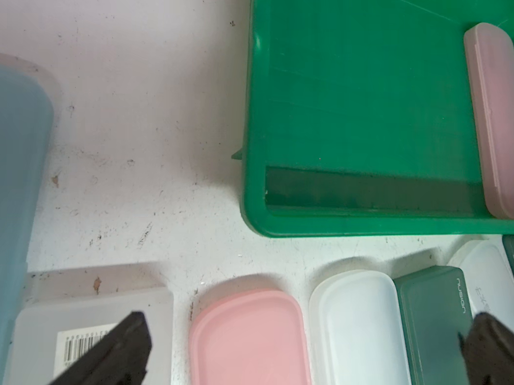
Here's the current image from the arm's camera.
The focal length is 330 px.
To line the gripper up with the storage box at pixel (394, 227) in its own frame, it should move 6.0 cm to the right and 5.9 cm down.
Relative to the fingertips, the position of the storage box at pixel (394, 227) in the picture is higher.
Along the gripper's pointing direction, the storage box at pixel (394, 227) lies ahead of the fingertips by 11.4 cm.
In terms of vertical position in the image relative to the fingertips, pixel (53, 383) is further down.
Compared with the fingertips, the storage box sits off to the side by 6.0 cm to the right.
